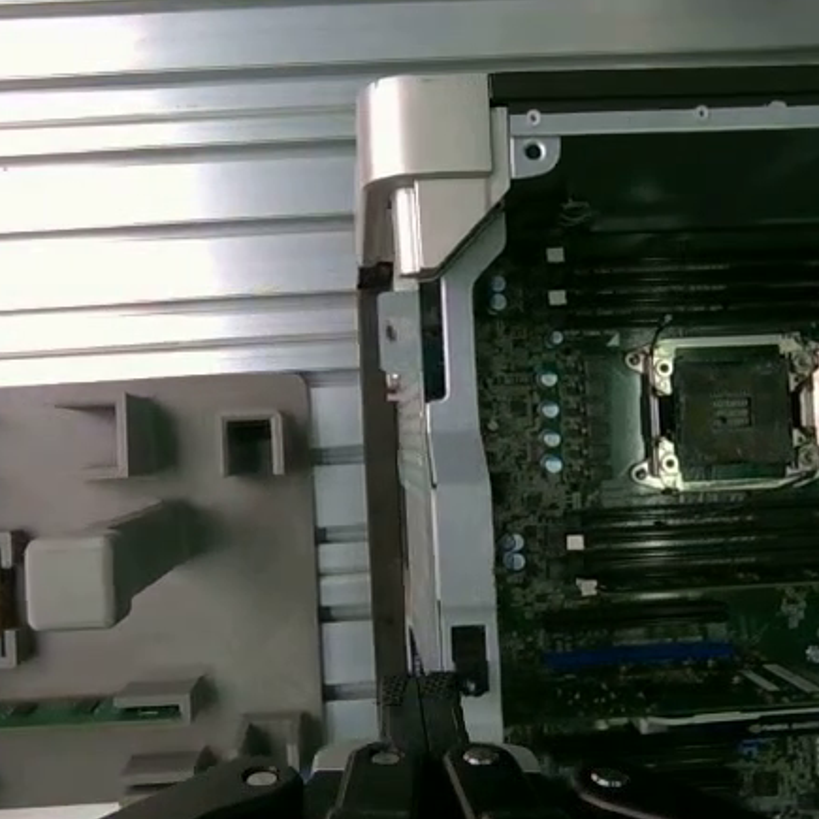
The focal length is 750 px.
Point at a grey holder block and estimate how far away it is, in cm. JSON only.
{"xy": [83, 578], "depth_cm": 23.1}
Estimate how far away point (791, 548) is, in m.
0.363
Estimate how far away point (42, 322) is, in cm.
37.8
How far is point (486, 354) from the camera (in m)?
0.365
